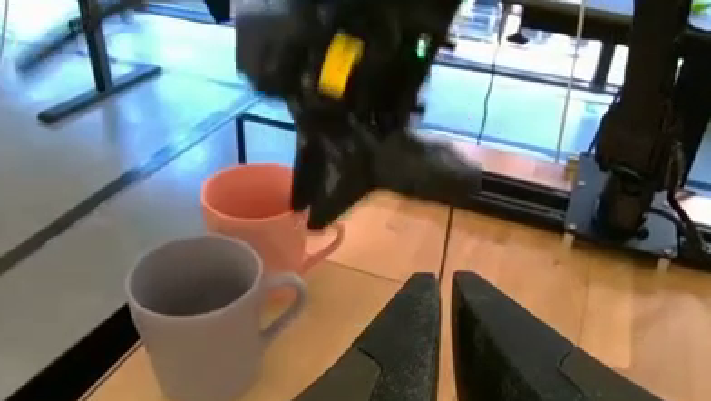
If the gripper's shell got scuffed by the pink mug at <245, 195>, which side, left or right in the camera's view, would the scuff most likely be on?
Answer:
Left
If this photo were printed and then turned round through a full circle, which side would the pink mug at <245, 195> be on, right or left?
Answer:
Left
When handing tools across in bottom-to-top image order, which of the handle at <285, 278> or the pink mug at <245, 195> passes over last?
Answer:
The pink mug
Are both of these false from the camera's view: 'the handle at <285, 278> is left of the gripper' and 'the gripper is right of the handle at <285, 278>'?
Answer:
No
